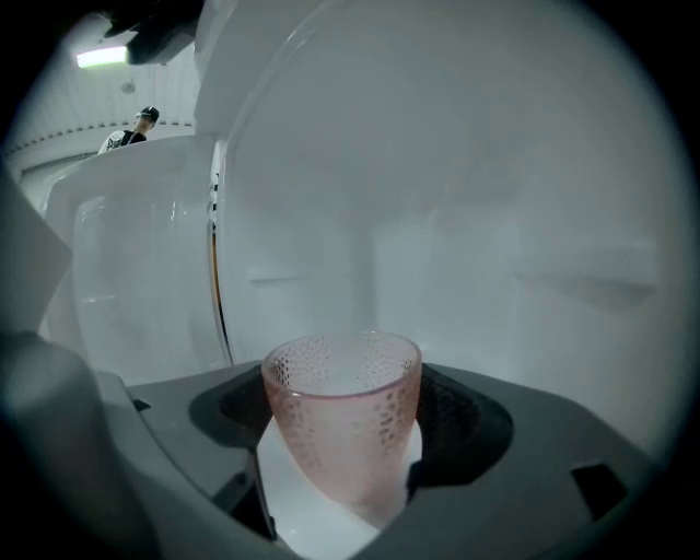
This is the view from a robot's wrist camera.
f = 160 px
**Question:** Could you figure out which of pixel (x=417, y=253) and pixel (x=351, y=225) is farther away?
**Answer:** Pixel (x=351, y=225) is deeper.

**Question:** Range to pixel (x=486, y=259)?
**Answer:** I'd estimate 12.9 cm.

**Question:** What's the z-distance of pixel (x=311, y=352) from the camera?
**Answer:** I'd estimate 9.7 cm.

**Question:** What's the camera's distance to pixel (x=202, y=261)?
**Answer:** Around 13.7 cm.

